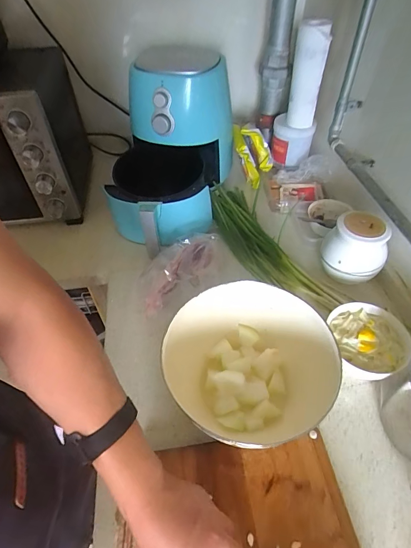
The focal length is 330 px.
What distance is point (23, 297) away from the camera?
11.14 inches

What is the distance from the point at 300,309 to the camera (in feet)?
1.80

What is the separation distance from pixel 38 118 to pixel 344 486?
2.758 ft

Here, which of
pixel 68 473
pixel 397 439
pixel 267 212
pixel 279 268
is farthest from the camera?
pixel 267 212

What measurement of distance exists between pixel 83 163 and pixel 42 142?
17.45 inches

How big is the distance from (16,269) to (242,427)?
39.6 cm

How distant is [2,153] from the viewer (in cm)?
71.2

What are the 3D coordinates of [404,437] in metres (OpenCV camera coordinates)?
(0.295, 0.242, 0.493)

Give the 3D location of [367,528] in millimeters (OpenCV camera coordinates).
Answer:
(218, 342, 448)

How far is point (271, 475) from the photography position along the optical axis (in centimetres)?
47.4

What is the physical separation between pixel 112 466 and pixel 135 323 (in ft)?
1.17

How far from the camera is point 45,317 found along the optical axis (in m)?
0.30

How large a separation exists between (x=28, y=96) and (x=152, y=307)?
0.47 meters

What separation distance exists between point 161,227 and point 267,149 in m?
0.40

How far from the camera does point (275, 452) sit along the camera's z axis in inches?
19.37

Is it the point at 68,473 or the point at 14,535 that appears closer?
the point at 14,535

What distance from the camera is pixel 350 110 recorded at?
777 millimetres

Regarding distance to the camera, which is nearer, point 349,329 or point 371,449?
point 371,449

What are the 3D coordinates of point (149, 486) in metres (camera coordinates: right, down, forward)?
(-0.060, 0.226, 0.354)

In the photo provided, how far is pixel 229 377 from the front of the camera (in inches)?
21.38

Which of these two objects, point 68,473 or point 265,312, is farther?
point 265,312

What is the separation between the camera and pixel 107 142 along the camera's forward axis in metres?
1.14

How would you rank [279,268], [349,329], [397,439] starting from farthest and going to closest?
[279,268]
[349,329]
[397,439]
